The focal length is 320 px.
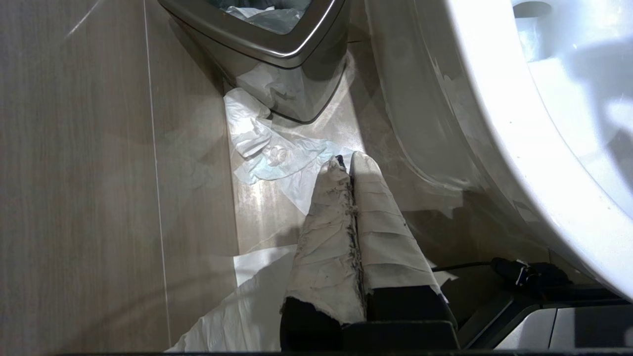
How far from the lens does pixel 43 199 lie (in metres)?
0.230

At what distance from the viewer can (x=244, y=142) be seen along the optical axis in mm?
627

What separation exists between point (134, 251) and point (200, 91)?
0.318 metres

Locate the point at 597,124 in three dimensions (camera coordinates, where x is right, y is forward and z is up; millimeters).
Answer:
(330, 379, 70)

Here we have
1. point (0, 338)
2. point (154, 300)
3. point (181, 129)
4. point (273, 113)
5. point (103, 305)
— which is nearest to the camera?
point (0, 338)

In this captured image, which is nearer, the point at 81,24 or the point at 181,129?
the point at 81,24

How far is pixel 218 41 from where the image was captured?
1.307 feet

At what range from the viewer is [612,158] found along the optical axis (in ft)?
1.198

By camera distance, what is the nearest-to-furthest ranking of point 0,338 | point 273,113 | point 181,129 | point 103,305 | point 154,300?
point 0,338 < point 103,305 < point 154,300 < point 181,129 < point 273,113

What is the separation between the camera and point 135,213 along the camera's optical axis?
0.338 metres

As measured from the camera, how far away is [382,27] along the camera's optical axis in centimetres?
64.6

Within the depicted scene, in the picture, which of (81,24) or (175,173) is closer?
(81,24)

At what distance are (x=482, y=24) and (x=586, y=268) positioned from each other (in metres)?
0.193

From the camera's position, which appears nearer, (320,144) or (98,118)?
(98,118)

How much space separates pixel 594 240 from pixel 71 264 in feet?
1.280

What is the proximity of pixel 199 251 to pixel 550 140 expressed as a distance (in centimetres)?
44.6

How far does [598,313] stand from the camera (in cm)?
37.4

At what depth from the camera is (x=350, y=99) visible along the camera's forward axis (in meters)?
0.677

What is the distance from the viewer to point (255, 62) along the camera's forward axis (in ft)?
1.327

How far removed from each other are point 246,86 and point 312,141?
0.169m

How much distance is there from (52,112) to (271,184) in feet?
1.405

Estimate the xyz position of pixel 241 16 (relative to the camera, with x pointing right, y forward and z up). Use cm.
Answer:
(-11.7, 47.9, 25.1)

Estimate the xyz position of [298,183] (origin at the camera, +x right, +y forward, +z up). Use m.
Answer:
(-0.040, 0.648, -0.001)
